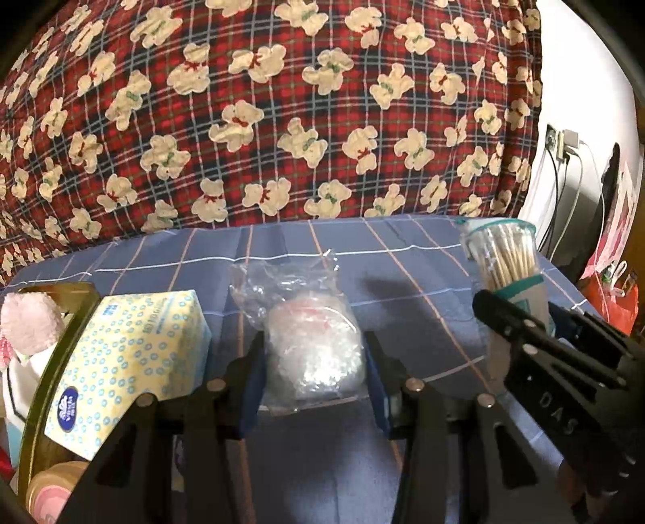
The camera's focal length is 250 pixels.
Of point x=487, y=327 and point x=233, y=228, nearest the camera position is point x=487, y=327.
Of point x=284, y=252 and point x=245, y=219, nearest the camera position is point x=284, y=252.
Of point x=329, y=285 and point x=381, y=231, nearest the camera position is point x=329, y=285.
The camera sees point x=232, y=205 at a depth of 35.4 cm.
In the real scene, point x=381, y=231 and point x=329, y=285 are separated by 25.4 cm, point to point.
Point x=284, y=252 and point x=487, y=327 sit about 23.7 cm from each other.
